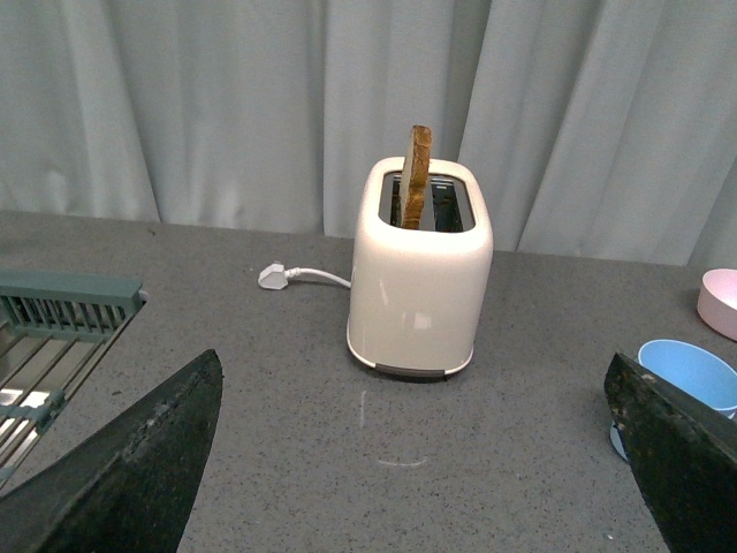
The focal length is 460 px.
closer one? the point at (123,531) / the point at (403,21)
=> the point at (123,531)
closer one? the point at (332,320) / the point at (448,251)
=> the point at (448,251)
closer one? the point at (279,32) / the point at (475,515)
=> the point at (475,515)
